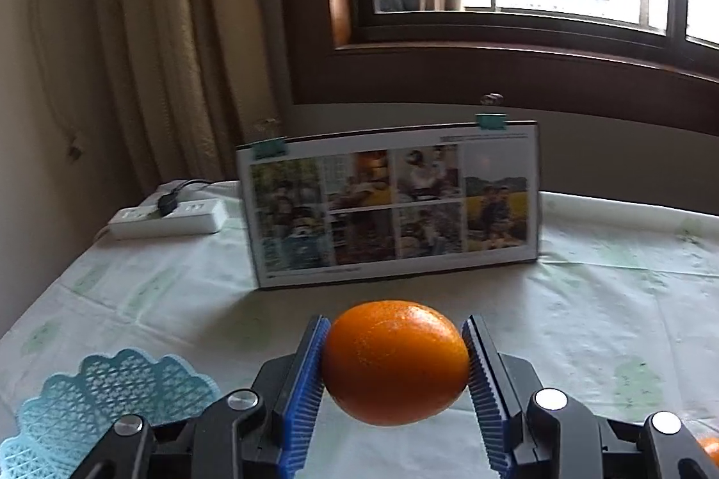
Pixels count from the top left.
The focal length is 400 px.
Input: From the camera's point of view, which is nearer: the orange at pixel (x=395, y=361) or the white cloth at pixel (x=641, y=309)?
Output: The orange
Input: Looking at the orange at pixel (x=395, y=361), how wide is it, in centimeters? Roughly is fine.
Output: Around 4 centimeters
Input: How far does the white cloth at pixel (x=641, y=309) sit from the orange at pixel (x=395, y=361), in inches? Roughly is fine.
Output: Around 13 inches
